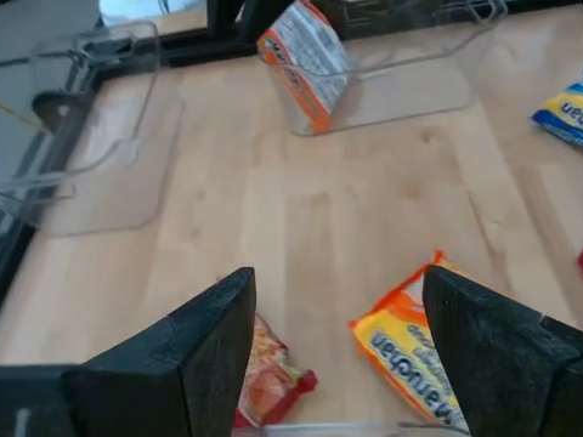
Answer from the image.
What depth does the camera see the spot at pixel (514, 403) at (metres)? 0.067 m.
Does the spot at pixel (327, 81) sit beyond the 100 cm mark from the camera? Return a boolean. False
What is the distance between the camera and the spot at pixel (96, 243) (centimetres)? 44.1 cm.
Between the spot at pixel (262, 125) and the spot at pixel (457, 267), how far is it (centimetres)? 29.9 cm.
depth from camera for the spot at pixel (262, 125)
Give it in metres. 0.505 m.
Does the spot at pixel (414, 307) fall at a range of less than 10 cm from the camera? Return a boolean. False
